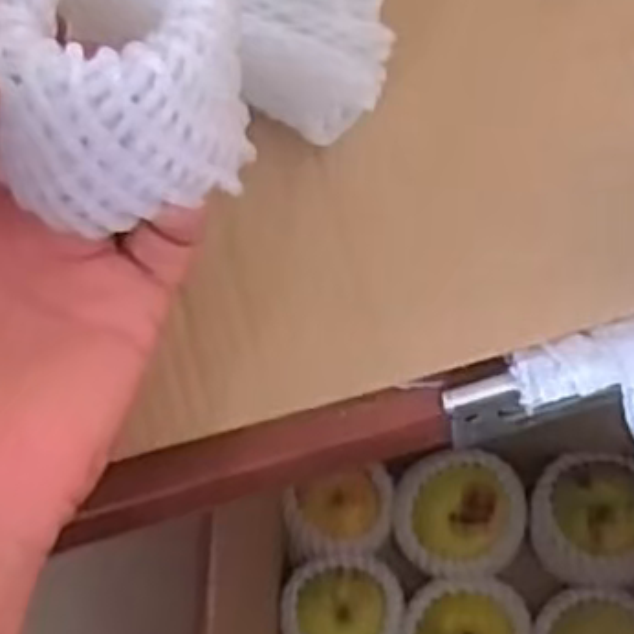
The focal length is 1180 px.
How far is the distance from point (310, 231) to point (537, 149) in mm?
83

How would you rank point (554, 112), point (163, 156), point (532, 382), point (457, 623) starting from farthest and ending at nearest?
point (457, 623), point (554, 112), point (532, 382), point (163, 156)

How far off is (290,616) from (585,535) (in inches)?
7.17

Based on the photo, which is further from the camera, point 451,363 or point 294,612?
point 294,612

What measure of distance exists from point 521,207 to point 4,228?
0.566ft

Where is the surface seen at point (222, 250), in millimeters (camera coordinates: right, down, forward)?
(-30, -22, 380)

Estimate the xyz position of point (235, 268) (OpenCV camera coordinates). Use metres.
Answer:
(-0.026, -0.016, 0.379)

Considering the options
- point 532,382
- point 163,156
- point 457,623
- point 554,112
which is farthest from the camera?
point 457,623

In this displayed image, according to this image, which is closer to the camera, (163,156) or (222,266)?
(163,156)

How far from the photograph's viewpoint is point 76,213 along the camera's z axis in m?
0.268

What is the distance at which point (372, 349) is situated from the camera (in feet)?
1.226

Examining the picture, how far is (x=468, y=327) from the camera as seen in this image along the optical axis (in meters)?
0.377

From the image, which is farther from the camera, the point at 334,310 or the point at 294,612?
the point at 294,612

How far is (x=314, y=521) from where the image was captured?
2.381 ft

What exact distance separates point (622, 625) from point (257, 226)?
0.417 metres

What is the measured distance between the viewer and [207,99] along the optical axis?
0.846 ft

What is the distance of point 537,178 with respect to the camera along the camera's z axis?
39.2 cm

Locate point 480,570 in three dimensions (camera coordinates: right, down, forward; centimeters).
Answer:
(10.0, 15.4, 71.4)

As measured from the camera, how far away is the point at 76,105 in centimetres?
23.4

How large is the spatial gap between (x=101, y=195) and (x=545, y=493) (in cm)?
51.5

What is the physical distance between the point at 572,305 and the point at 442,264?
44mm

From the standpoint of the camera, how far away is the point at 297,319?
375 millimetres

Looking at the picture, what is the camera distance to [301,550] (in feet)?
2.401
